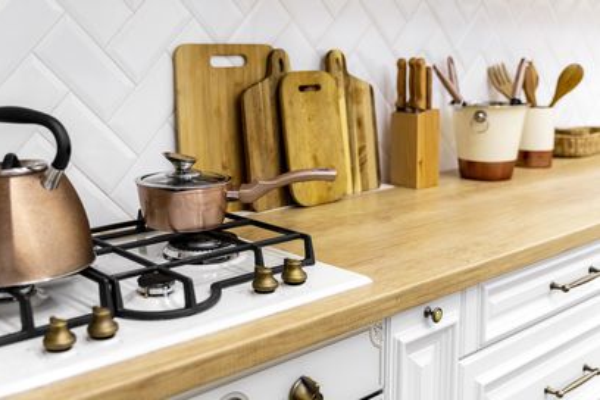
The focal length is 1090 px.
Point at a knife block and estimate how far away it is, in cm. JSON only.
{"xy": [415, 149], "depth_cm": 254.7}
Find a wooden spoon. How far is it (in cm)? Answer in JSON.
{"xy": [531, 84], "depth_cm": 294.0}
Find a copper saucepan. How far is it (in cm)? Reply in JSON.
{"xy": [203, 194], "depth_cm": 185.3}
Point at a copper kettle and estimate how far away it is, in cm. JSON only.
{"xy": [11, 213], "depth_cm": 159.2}
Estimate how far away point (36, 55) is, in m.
2.010
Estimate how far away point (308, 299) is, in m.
1.690
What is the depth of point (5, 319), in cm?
162.5
